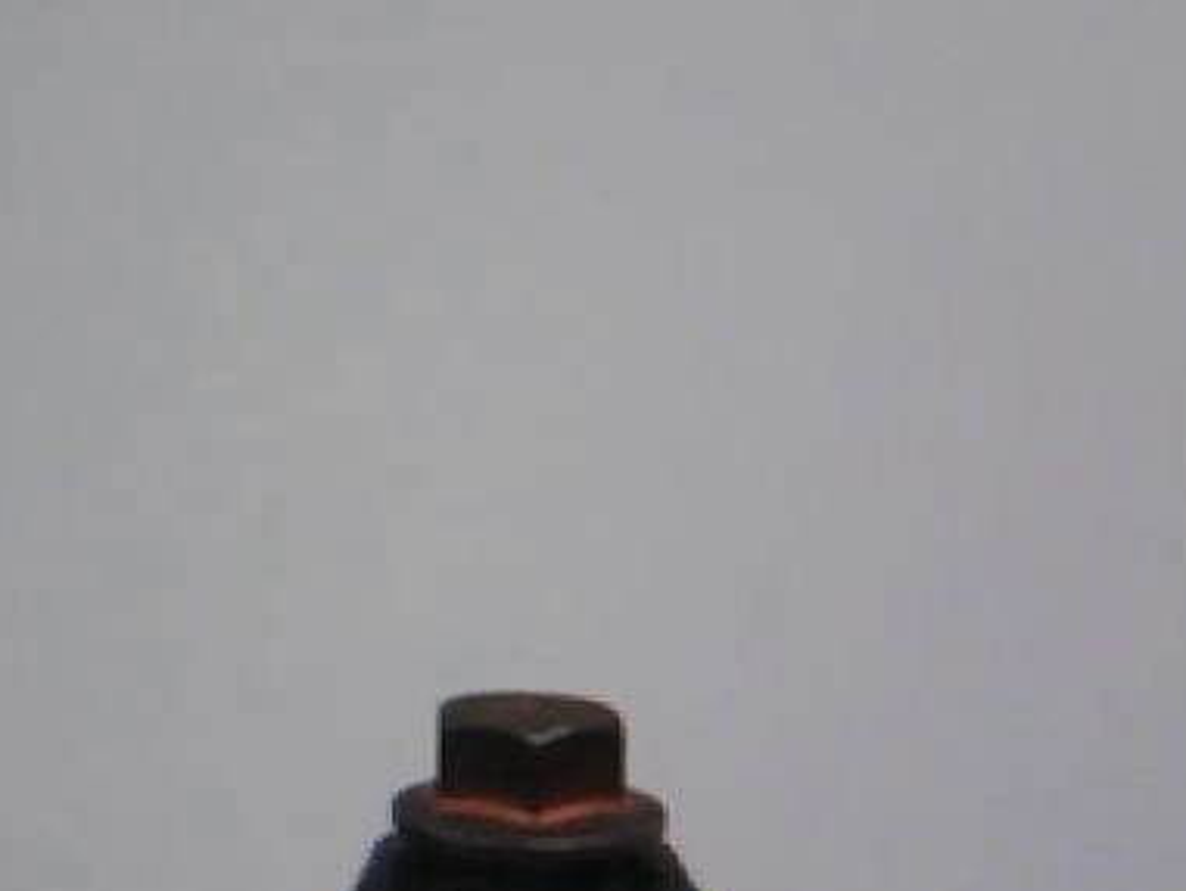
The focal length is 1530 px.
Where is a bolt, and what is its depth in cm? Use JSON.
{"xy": [524, 758], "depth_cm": 10.9}
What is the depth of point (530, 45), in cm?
62.4
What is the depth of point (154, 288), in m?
0.67
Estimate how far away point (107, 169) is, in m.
0.67
